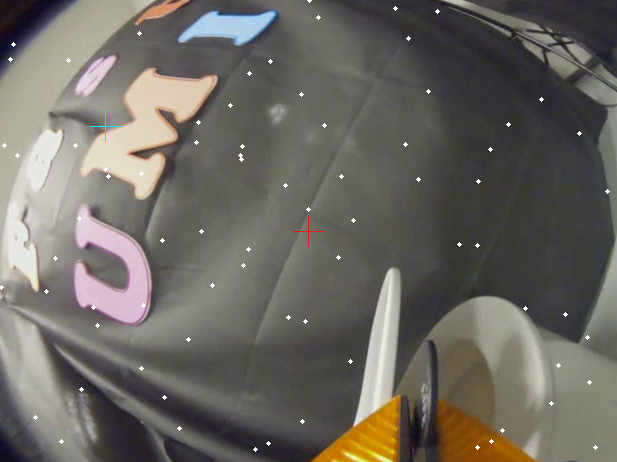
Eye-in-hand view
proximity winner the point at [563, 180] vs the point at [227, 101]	The point at [563, 180]
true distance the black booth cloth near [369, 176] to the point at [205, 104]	45cm
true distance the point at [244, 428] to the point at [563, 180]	94cm
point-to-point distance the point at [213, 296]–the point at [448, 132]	58cm
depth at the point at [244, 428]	57cm
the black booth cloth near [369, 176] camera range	52cm
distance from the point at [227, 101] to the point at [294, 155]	25cm
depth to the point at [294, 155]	56cm
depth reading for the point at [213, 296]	61cm
